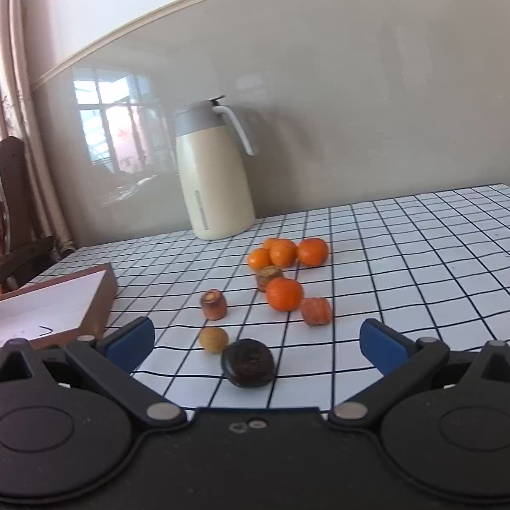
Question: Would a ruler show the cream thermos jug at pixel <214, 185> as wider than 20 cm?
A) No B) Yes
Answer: A) No

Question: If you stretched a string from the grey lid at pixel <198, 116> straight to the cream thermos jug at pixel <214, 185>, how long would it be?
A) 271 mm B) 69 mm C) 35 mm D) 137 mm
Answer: D) 137 mm

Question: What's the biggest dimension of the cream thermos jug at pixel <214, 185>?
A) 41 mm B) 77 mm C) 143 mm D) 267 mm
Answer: D) 267 mm

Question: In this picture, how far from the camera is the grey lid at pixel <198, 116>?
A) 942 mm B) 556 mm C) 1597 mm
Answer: B) 556 mm

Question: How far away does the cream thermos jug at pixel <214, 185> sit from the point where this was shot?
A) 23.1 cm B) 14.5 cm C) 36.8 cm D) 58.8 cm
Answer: D) 58.8 cm

